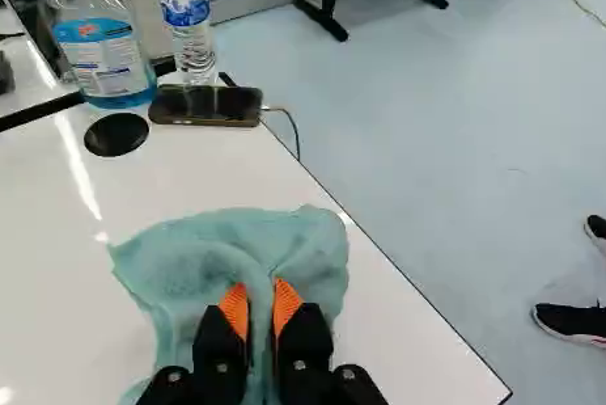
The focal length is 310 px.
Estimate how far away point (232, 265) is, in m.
0.155
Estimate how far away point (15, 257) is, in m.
0.342
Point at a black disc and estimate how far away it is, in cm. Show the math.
Location: (117, 134)
Edges: (88, 148), (144, 120)
Size in pixels = sqrt((144 - 88)**2 + (148 - 120)**2) = 63 px
Physical size ~ 8.7 cm
Depth = focal length * physical size / size in pixels = 310 * 8.7 / 63 = 42.8 cm
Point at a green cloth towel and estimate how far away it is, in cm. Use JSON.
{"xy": [177, 268], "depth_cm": 16.5}
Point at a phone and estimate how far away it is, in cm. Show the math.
Location: (215, 105)
Edges: (152, 103), (260, 107)
Size in pixels = sqrt((260 - 152)**2 + (107 - 103)**2) = 108 px
Physical size ~ 15.8 cm
Depth = focal length * physical size / size in pixels = 310 * 15.8 / 108 = 45.4 cm
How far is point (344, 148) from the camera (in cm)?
154.1
